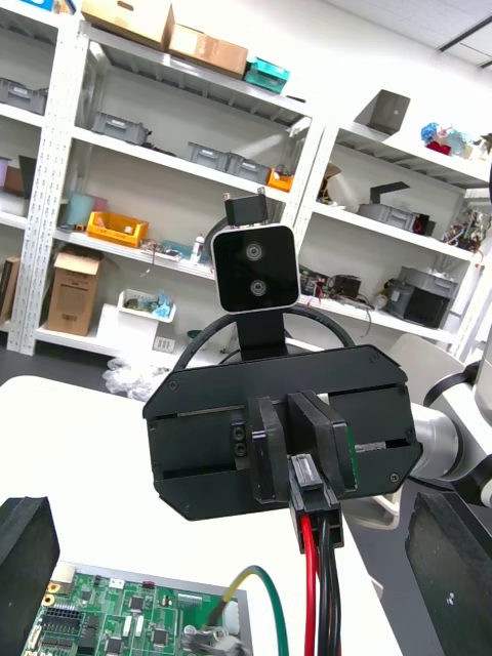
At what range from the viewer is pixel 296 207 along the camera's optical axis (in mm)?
2335

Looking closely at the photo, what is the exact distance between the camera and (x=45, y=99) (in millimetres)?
2002

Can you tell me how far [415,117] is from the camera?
2.496m

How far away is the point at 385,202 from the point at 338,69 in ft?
2.816

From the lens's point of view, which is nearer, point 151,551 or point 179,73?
point 151,551

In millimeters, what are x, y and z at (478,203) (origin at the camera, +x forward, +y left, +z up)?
(2645, -1563, 818)

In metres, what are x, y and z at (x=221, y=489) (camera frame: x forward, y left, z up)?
(0.177, 0.009, -0.072)

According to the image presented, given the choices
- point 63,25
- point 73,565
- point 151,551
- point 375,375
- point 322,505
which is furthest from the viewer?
point 63,25

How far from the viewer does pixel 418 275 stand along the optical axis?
269.2 centimetres

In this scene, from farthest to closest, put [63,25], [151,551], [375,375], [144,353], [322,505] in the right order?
[144,353], [63,25], [151,551], [375,375], [322,505]

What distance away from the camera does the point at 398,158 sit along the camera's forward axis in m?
2.469

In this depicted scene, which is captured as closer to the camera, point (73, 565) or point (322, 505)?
point (322, 505)

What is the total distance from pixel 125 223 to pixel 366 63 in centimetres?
172.7

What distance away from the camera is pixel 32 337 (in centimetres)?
230.6

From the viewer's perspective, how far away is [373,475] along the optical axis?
0.177 m

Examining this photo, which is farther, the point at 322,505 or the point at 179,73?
the point at 179,73

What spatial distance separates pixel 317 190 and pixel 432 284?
99.5 centimetres

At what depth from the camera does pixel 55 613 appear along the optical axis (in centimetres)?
30.6

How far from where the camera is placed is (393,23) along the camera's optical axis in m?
2.354

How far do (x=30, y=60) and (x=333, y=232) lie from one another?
199.7 cm

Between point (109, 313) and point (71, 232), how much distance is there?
1.632 feet

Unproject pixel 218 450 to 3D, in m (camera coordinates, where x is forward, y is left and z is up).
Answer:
(0.181, 0.011, -0.056)

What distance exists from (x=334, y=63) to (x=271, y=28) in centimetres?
41.4
